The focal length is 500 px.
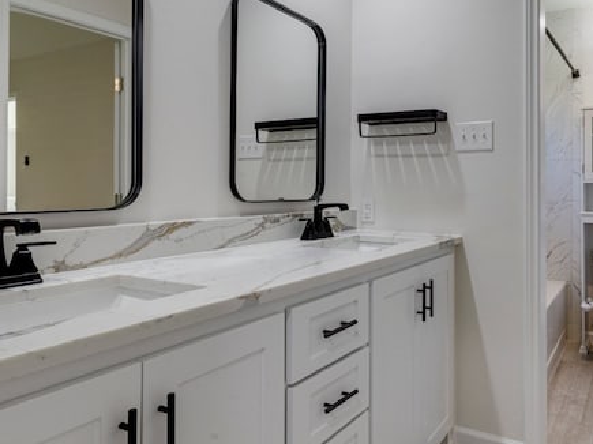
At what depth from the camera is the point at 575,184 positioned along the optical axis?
131 inches

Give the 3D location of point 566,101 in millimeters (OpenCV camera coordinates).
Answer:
(1927, -863, 3361)

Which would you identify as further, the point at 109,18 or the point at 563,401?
the point at 563,401

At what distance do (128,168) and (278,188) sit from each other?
0.66 meters

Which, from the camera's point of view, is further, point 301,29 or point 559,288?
point 559,288

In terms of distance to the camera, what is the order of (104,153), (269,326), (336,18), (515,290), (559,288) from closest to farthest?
(269,326) → (104,153) → (515,290) → (336,18) → (559,288)

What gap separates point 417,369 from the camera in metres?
1.69

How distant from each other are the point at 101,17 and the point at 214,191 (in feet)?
1.94

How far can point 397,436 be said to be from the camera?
156 centimetres

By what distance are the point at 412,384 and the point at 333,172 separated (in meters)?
1.01

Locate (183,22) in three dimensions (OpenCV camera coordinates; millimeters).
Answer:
(-342, -612, 1566)

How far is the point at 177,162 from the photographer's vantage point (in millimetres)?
1565

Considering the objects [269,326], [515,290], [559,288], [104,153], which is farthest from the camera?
[559,288]

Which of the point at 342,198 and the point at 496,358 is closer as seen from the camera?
the point at 496,358

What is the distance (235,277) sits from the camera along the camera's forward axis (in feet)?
3.80

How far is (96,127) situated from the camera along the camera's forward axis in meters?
1.36

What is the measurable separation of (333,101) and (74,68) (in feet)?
3.88

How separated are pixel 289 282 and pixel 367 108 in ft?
4.69

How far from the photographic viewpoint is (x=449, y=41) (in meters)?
2.04

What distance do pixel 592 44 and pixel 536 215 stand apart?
2205 mm

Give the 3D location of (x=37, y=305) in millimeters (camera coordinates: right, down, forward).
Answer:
(-519, 170, 1065)

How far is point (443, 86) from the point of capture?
2057 mm

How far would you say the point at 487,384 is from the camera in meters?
1.97
